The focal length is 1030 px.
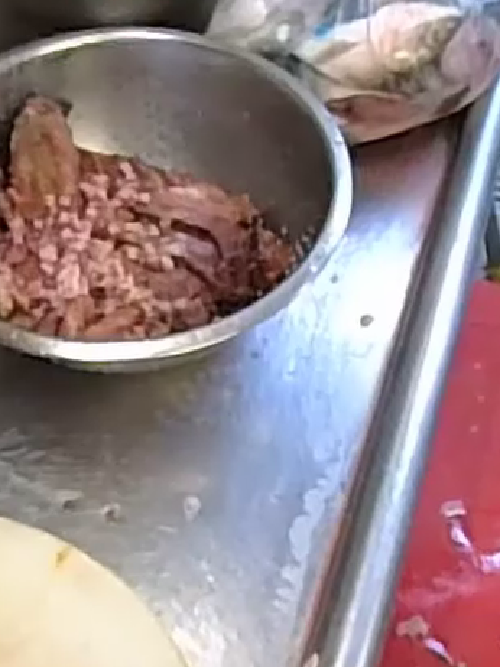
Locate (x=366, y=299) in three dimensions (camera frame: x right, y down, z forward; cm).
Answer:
(10.0, -2.9, 88.5)

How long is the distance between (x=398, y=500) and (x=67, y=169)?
36.1 centimetres

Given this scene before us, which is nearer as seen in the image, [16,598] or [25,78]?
[16,598]

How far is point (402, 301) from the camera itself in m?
0.883

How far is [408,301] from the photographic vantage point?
865mm

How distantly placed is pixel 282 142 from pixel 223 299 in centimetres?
13.8

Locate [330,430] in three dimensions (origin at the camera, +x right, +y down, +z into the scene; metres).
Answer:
(0.063, 0.076, 0.806)

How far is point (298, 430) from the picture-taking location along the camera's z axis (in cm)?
80.6

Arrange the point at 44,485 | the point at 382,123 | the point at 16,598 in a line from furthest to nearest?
1. the point at 382,123
2. the point at 44,485
3. the point at 16,598

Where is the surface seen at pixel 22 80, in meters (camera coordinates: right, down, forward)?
(-0.185, -0.206, 0.847)

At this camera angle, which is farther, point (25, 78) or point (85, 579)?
point (25, 78)

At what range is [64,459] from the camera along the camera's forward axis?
77.8 centimetres

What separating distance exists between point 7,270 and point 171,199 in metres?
0.142

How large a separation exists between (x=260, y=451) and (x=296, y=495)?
48 millimetres

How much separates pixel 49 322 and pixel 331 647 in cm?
31.6

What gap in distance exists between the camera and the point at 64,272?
0.788 metres

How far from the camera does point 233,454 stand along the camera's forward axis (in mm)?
792

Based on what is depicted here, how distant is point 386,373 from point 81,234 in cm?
26.3

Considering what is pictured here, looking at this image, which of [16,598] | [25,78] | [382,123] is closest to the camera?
[16,598]

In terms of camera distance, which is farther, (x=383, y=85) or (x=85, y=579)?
(x=383, y=85)

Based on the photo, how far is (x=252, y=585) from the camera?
0.720 m

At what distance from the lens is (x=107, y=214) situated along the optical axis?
2.688 ft

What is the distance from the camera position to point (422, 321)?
0.840 m
